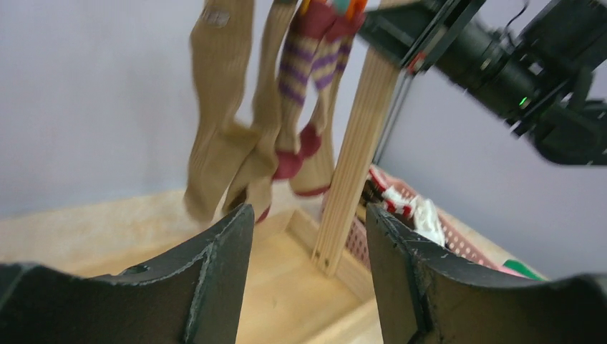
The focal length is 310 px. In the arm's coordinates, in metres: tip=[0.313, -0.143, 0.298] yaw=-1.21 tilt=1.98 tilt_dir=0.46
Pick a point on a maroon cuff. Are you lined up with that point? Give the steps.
Maroon cuff: pixel (312, 23)
Where the gripper would land if it went straight down: below the picture
Offset right in the picture: about -0.016 m
Offset up in the picture: about 0.197 m
Picture right, in the arm's axes = (cos(yaw), sin(yaw)) = (cos(-1.21), sin(-1.21)) = (0.353, -0.936)
Picture up, in the arm's axes = (-sin(yaw), cos(yaw)) = (0.936, 0.353)
Move = offset right * picture right + offset up * picture up = -0.016 * (0.353, -0.936) + 0.197 * (0.936, 0.353) = (0.179, 0.085) m
Goal = tip + move = (0.313, -0.143) + (0.179, 0.085) = (0.492, -0.058) m
Distance to move = sqrt(0.179^2 + 0.085^2) = 0.198 m
Lined up (within 0.02 m)? 0.198 >= 0.02, so no
